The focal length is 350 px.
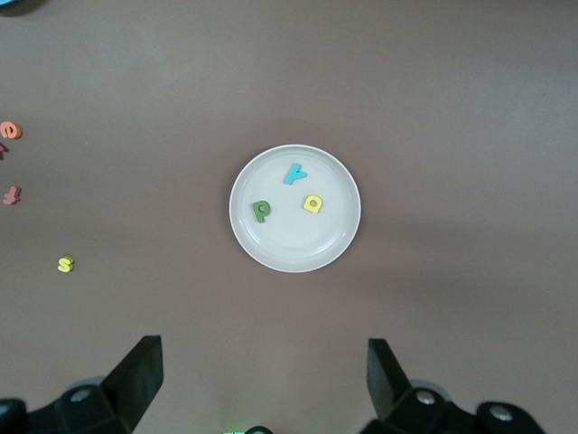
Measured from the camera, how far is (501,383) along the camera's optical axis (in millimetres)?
619

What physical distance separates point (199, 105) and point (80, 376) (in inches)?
21.28

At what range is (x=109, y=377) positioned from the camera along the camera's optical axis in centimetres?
11.6

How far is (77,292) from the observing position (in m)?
0.601

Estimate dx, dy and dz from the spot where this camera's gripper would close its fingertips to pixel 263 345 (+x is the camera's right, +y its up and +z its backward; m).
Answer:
(-0.039, -0.165, -0.451)

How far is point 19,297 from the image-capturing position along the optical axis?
1.985ft

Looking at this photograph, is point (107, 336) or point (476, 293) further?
point (107, 336)

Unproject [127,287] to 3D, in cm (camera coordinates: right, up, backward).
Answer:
(-28.0, -11.9, -59.6)

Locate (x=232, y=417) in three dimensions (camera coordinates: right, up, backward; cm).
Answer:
(-11.1, -37.4, -65.4)

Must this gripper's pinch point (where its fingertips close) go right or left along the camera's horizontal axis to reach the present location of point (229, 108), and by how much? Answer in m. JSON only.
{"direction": "left", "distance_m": 0.081}

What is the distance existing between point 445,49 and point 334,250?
334 mm

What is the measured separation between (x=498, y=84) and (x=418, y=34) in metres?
0.138

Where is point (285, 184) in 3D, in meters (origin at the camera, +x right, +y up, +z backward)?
(-0.008, 0.052, -0.539)

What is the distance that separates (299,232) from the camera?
0.559 meters

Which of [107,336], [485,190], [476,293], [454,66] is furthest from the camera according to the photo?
[107,336]

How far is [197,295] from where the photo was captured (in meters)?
0.596

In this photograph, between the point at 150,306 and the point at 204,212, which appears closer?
the point at 204,212

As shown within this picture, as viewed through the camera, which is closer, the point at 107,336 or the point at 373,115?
the point at 373,115

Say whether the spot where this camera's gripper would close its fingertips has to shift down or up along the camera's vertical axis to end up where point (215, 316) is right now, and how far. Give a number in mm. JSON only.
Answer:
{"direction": "down", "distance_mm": 111}

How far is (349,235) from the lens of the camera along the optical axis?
1.778 ft

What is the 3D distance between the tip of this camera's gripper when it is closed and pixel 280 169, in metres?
0.391

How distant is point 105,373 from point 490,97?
2.617 ft

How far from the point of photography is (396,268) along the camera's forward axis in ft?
1.882

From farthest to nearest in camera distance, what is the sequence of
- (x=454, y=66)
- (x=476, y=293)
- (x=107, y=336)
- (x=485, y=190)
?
(x=107, y=336), (x=476, y=293), (x=485, y=190), (x=454, y=66)

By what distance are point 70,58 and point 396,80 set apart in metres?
0.478

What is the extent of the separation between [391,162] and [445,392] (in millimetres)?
430

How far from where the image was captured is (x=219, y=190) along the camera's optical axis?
550 mm
